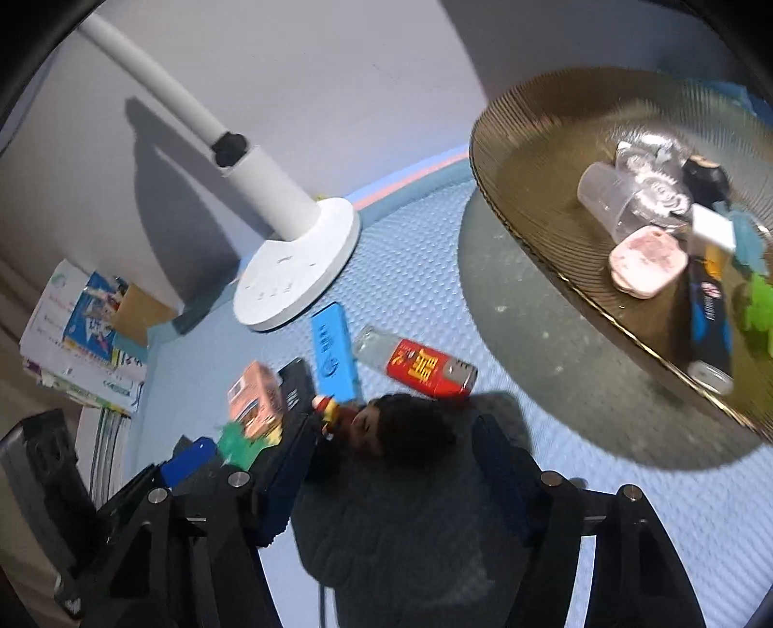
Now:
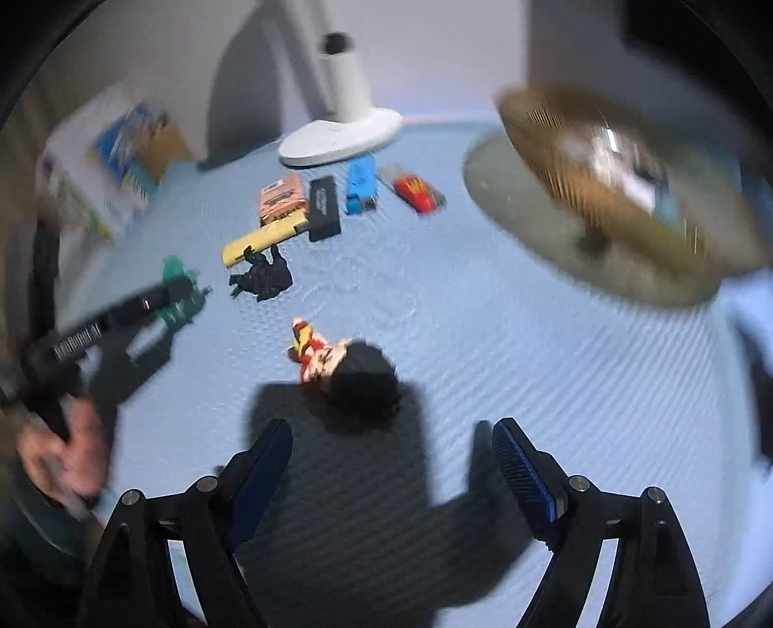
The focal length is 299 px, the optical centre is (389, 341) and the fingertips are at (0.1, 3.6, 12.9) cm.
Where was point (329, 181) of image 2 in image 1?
[300, 371]
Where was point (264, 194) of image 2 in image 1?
[231, 407]
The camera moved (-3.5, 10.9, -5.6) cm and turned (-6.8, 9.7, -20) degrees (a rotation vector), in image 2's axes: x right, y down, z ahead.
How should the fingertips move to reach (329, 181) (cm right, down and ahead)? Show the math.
Match in image 1: (300, 371)
Lens distortion: too large to triangulate
Depth by eye ≈ 22.4 cm
Right of the camera ≈ -5.1 cm
Down from the camera ≈ -13.6 cm
Offset = (right, down, depth) − fingertips = (-5.1, -13.6, 22.4) − (0.1, 3.6, 12.9) = (-5.2, -17.2, 9.5) cm
Between the fingers? no
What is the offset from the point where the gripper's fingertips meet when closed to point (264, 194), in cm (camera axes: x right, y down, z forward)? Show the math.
Match in image 1: (231, 407)
Lens distortion: too large to triangulate
Depth by eye ≈ 22.5 cm
Right of the camera ≈ -11.1 cm
Down from the camera ≈ -13.0 cm
Offset = (right, down, depth) − fingertips = (-11.1, -13.0, 22.5) − (0.1, 3.6, 12.9) = (-11.2, -16.6, 9.6) cm
Between the fingers? no
